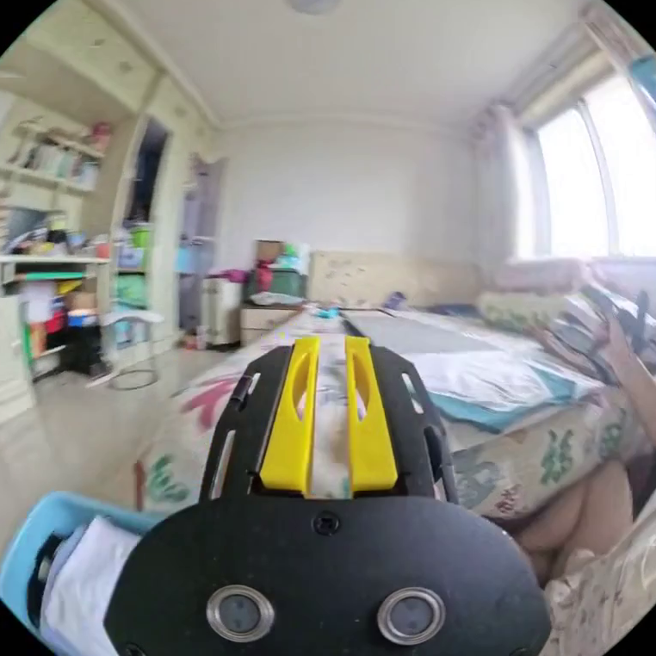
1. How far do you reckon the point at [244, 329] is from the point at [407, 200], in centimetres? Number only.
442.1
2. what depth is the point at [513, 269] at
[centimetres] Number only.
292.0
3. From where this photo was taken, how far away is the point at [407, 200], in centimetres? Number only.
486.1
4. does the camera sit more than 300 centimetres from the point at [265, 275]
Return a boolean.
true
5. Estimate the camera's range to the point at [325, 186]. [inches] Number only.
192.7
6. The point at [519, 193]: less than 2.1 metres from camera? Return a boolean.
false
